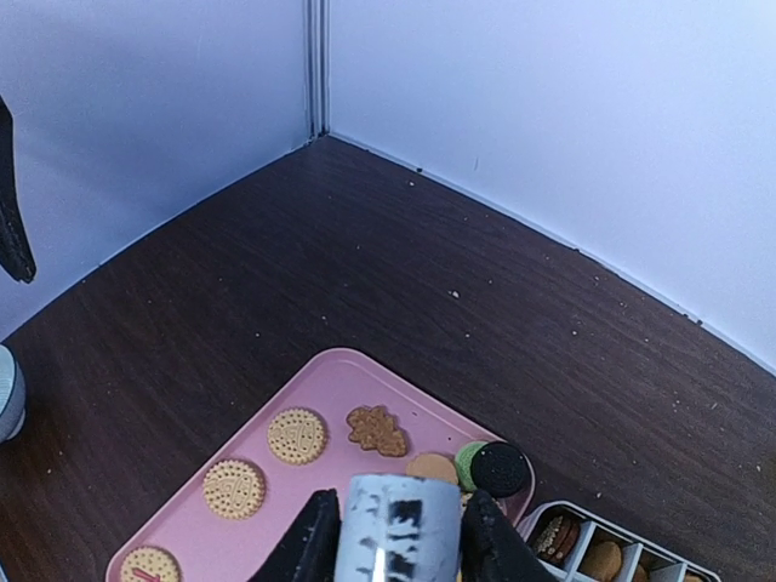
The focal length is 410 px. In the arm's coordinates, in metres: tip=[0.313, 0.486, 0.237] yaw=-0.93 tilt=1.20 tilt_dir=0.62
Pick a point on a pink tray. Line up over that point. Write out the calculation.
Pink tray: at (214, 548)
Spot straight below the gripper: (400, 508)
Error right in the image ≈ -0.127 m
Error up in the image ≈ 0.010 m (as if seen from straight overhead; perspective puts the point's pixel below the landing spot)
Image right, in the arm's axes = (cos(yaw), sin(yaw)) = (cos(-0.93), sin(-0.93)) = (0.598, -0.802)
Image up, in the arm's axes = (-sin(yaw), cos(yaw)) = (0.802, 0.598)
Move = error right × image right + error up × image up = -0.127 × (0.598, -0.802) + 0.010 × (0.802, 0.598) = (-0.068, 0.108) m
Target = tip + move = (0.313, 0.486) + (-0.068, 0.108) = (0.245, 0.594) m
Distance to move = √((-0.068)² + 0.108²) = 0.128 m
Lined up already (within 0.02 m)? 0.128 ≥ 0.02, so no
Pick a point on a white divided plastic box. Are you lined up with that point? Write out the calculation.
White divided plastic box: at (645, 551)
Spot straight below the gripper: (400, 508)
Error right in the image ≈ 0.193 m
Error up in the image ≈ -0.008 m
Image right, in the arm's axes = (cos(yaw), sin(yaw)) = (cos(-0.93), sin(-0.93)) = (0.598, -0.802)
Image up, in the arm's axes = (-sin(yaw), cos(yaw)) = (0.802, 0.598)
Move = error right × image right + error up × image up = 0.193 × (0.598, -0.802) + (-0.008) × (0.802, 0.598) = (0.109, -0.160) m
Target = tip + move = (0.313, 0.486) + (0.109, -0.160) = (0.422, 0.326) m
Distance to move = √(0.109² + (-0.160)²) = 0.194 m
Lined up (within 0.02 m)? 0.194 ≥ 0.02, so no
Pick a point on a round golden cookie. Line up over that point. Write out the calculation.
Round golden cookie: at (297, 431)
Spot straight below the gripper: (400, 508)
Error right in the image ≈ -0.070 m
Error up in the image ≈ 0.113 m
Image right, in the arm's axes = (cos(yaw), sin(yaw)) = (cos(-0.93), sin(-0.93)) = (0.598, -0.802)
Image up, in the arm's axes = (-sin(yaw), cos(yaw)) = (0.802, 0.598)
Move = error right × image right + error up × image up = -0.070 × (0.598, -0.802) + 0.113 × (0.802, 0.598) = (0.049, 0.124) m
Target = tip + move = (0.313, 0.486) + (0.049, 0.124) = (0.362, 0.610) m
Distance to move = √(0.049² + 0.124²) = 0.133 m
Lined up already (within 0.02 m)? 0.133 ≥ 0.02, so no
